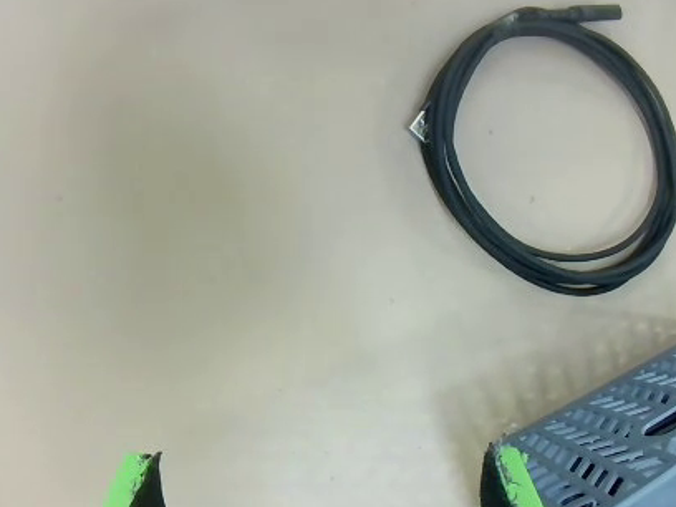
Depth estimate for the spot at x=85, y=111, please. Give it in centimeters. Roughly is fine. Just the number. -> 29
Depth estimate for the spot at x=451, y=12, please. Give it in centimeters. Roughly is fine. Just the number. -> 32
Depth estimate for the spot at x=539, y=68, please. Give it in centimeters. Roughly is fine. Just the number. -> 33
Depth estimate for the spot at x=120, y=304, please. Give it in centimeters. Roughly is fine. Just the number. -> 29
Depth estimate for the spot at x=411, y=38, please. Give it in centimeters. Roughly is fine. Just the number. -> 31
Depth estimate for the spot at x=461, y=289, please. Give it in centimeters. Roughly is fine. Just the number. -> 32
